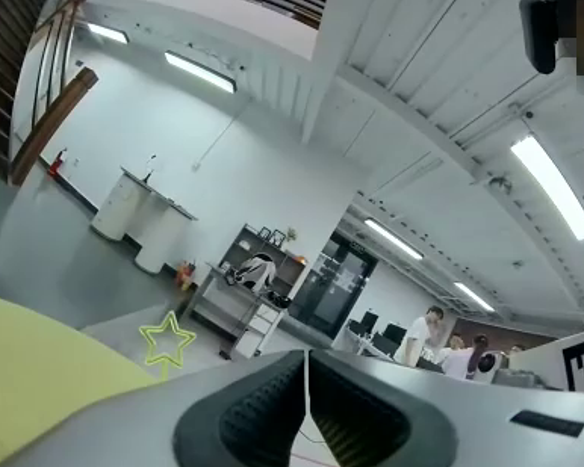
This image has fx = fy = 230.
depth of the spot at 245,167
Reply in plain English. 9.2 feet or so.
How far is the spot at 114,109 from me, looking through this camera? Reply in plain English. Roughly 8.9 feet from the viewpoint.
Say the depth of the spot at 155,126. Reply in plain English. Maybe 9.0 feet.
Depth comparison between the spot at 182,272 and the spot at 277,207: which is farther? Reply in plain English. The spot at 277,207 is the farther one.
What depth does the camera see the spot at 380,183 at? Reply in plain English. Looks like 10.1 feet.
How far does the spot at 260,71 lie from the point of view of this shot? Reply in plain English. Somewhere near 7.9 feet.
